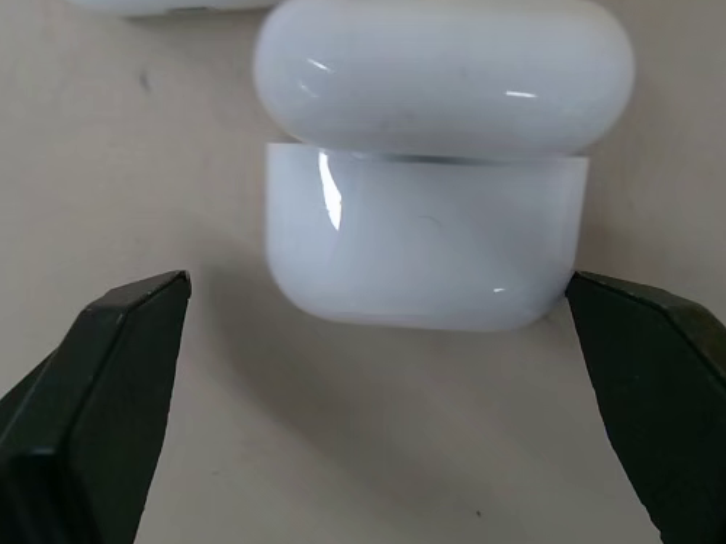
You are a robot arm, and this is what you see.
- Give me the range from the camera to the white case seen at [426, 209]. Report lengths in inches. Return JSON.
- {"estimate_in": 3.3}
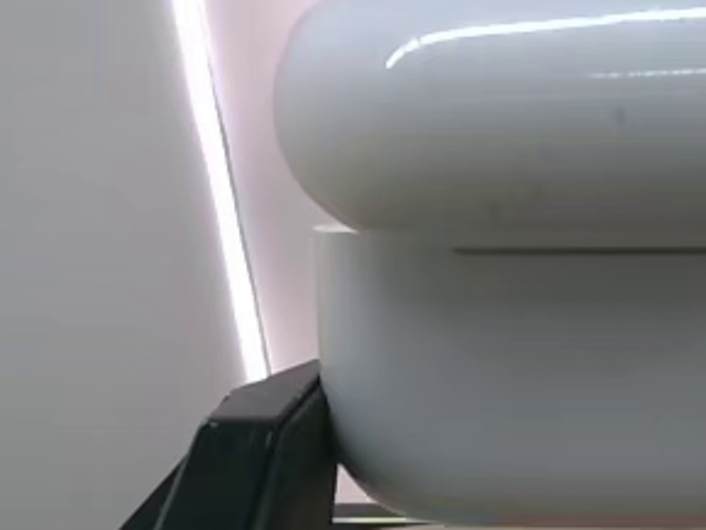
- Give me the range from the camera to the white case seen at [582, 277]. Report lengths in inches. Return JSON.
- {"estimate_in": 3.3}
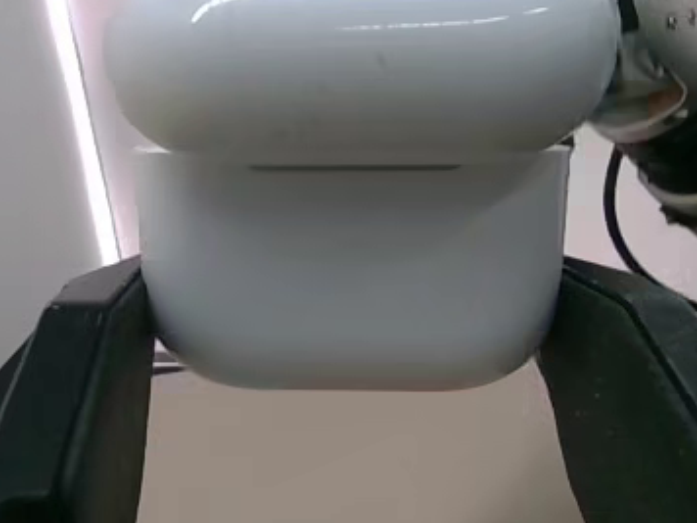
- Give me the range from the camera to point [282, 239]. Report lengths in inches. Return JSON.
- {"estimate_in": 3.4}
